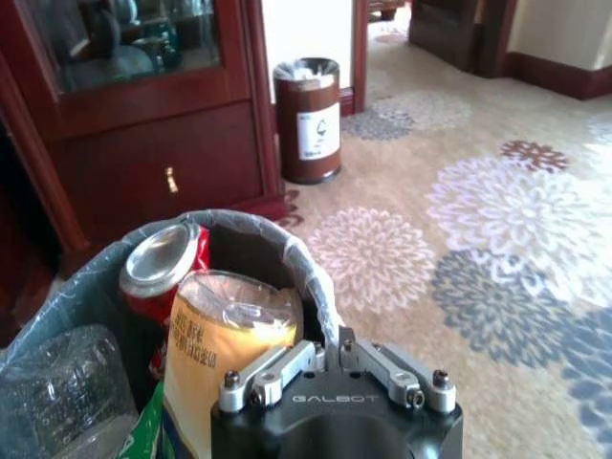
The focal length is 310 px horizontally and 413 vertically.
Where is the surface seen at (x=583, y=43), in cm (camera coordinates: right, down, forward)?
(121.7, -63.9, 137.7)

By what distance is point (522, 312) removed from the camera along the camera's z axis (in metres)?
0.658

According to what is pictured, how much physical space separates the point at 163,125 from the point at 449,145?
38.93 inches

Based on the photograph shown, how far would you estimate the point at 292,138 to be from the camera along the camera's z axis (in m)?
0.993

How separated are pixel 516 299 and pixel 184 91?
83.4cm

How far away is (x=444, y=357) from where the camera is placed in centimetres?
60.2

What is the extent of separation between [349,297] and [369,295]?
0.046 metres

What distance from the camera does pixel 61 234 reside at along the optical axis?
0.750 m

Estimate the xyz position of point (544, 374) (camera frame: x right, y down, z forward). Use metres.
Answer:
(0.429, 0.191, 0.564)

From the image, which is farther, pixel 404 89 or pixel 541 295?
pixel 404 89

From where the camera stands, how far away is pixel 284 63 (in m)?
1.012

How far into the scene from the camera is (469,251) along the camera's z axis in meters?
0.789

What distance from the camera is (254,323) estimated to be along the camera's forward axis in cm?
15.4

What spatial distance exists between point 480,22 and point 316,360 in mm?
1997

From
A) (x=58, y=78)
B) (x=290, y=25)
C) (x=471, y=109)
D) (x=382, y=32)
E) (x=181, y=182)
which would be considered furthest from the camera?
(x=382, y=32)

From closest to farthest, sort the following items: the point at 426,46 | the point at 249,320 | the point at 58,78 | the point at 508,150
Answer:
the point at 249,320 → the point at 58,78 → the point at 508,150 → the point at 426,46

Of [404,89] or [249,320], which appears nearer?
[249,320]

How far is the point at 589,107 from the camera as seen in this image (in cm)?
133.3

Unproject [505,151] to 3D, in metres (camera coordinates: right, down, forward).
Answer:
(0.716, -0.229, 1.129)

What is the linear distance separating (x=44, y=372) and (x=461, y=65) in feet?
6.873

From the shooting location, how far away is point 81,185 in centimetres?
73.2

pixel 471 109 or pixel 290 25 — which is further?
pixel 471 109
